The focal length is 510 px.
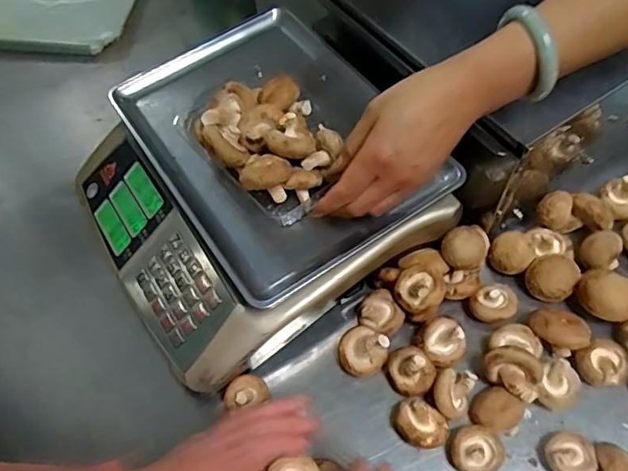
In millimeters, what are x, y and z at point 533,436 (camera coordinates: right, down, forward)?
(208, 191, 476)

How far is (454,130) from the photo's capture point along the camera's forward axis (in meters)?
0.422

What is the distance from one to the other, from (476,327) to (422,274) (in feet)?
0.334

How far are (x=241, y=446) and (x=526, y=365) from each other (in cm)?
27.0

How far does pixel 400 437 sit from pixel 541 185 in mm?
319

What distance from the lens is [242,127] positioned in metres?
0.495

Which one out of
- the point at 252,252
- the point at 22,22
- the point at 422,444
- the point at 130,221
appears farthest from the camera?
the point at 22,22

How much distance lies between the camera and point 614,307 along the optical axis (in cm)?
51.0

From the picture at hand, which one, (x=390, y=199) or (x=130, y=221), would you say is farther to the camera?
(x=130, y=221)

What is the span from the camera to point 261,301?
1.466 ft

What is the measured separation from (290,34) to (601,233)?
0.435 m

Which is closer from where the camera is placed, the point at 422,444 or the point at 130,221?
the point at 422,444

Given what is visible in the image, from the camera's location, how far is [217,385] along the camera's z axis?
49.2 cm

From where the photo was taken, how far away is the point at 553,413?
482mm

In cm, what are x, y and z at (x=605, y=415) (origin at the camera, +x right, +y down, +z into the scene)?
(27.8, 17.2, 48.1)

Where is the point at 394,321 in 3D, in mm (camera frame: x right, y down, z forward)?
(82, 89, 524)

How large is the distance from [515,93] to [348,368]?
0.294 m

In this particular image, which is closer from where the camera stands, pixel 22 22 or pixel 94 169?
pixel 94 169

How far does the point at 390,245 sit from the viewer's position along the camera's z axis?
0.520 m

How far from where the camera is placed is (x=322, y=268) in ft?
1.508

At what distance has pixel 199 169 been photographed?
21.65 inches

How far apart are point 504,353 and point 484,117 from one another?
0.215 m

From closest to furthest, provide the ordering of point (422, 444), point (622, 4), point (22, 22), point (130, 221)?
point (622, 4), point (422, 444), point (130, 221), point (22, 22)
